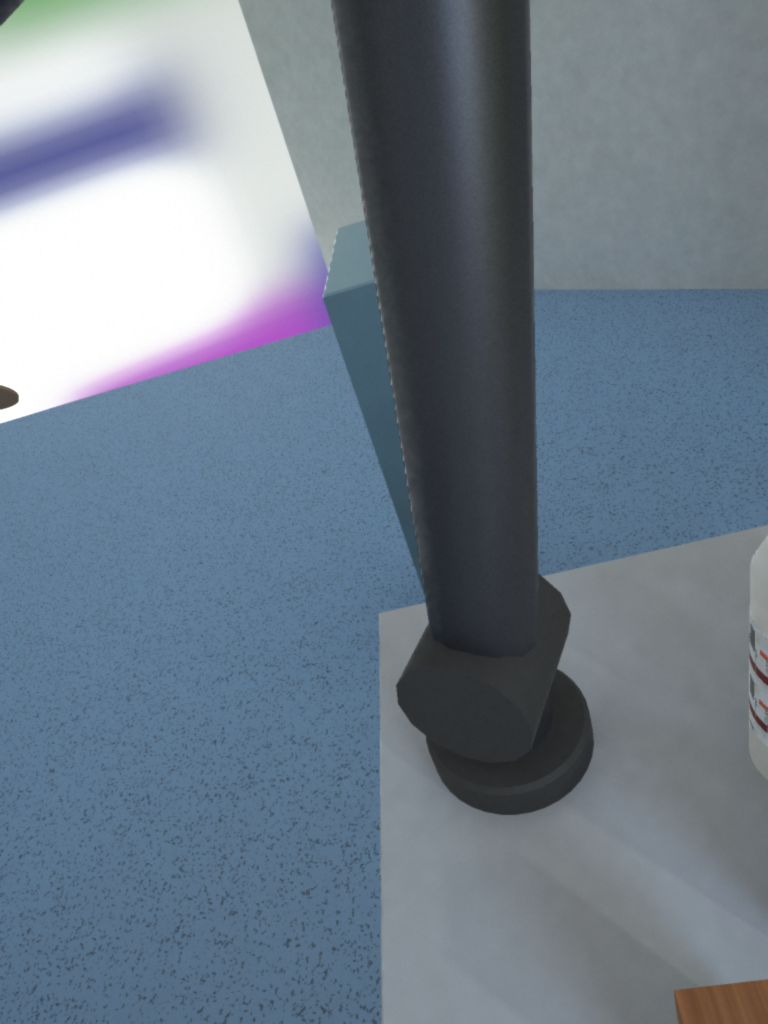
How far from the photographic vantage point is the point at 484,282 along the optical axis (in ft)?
1.052

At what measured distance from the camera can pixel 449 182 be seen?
0.292 metres

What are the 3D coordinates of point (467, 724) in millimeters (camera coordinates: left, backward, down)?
(-62, -506, 157)

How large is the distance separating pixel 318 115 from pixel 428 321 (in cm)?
491.3

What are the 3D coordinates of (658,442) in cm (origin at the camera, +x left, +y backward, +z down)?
(-99.6, -248.9, -25.2)

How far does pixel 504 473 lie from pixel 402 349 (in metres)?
0.093

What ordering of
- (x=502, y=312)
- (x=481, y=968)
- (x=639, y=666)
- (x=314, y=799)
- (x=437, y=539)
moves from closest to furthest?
(x=502, y=312), (x=437, y=539), (x=481, y=968), (x=639, y=666), (x=314, y=799)

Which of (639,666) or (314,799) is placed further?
(314,799)

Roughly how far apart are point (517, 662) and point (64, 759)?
1983mm

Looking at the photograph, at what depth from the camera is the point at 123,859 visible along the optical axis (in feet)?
5.583

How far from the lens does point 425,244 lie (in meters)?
0.310

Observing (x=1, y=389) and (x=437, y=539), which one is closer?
(x=437, y=539)

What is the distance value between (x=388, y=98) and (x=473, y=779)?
1.534 feet

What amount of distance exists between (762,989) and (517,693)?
0.198 meters

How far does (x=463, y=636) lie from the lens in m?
0.473

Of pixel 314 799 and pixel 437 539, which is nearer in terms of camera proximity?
pixel 437 539

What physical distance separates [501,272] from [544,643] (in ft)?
0.949

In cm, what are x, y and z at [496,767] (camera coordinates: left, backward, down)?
(-8.9, -54.6, 20.3)

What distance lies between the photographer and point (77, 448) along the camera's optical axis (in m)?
4.198

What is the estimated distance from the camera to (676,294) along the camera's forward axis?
3.497 metres

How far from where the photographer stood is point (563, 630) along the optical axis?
53.9 centimetres

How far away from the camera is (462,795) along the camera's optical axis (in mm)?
556

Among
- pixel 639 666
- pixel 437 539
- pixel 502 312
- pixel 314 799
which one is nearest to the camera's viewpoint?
pixel 502 312
